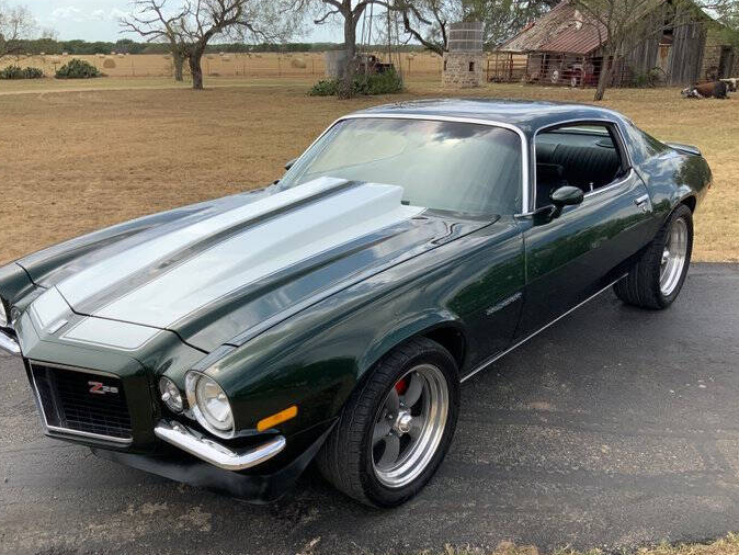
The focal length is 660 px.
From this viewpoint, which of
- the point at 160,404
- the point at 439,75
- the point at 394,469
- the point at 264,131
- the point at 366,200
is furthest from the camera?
the point at 439,75

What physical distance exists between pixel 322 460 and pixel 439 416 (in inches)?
24.8

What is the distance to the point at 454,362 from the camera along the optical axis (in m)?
2.86

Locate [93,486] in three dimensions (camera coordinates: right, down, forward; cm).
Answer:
(-123, 93, 290)

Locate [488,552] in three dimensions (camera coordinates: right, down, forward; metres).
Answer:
(0.46, 1.06, 2.53)

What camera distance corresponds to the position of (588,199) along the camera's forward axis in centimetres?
387

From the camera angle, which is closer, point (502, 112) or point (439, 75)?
point (502, 112)

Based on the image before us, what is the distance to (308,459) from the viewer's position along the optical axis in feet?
7.79

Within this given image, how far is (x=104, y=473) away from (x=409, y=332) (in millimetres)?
1592

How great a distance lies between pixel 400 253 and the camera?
2917mm

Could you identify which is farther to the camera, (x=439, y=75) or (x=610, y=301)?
(x=439, y=75)

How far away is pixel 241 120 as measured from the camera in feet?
71.1

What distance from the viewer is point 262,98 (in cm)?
3187

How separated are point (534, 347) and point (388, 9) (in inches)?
1148

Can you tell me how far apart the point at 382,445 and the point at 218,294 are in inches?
37.9

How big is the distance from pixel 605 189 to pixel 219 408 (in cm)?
287

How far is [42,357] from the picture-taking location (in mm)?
2388

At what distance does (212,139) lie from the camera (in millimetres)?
16395

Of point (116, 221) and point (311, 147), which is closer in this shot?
point (311, 147)

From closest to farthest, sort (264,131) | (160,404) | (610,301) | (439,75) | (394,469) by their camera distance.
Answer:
(160,404), (394,469), (610,301), (264,131), (439,75)

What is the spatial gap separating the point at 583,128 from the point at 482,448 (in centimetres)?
258

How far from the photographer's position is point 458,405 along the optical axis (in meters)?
2.97

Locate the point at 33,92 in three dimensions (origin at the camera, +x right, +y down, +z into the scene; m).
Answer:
(-18.31, -10.06, 35.77)
